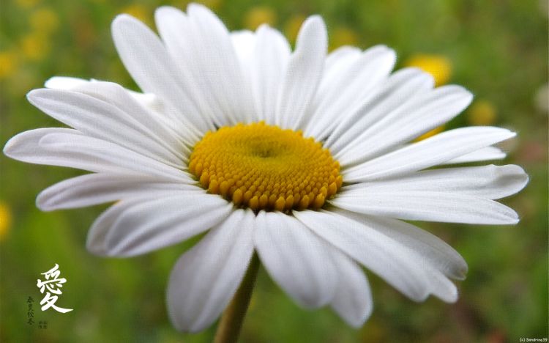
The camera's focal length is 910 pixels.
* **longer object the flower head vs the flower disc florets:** The flower head
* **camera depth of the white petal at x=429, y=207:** 8.3 centimeters
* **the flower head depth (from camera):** 9.3 centimeters
